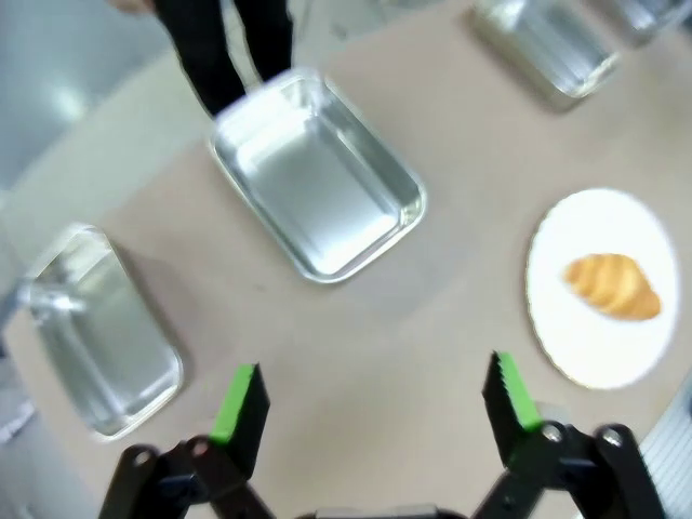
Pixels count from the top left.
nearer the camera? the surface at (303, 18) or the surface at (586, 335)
surface at (586, 335)
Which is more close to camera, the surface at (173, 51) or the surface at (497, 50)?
surface at (497, 50)
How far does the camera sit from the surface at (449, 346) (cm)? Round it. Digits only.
36
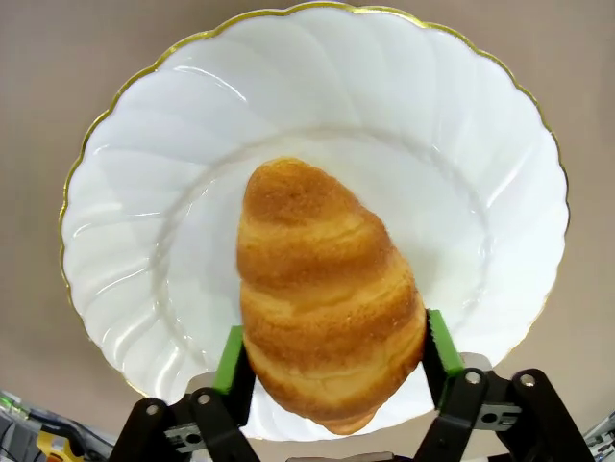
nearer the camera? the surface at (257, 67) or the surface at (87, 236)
surface at (257, 67)
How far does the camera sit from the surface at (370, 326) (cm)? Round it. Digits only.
10
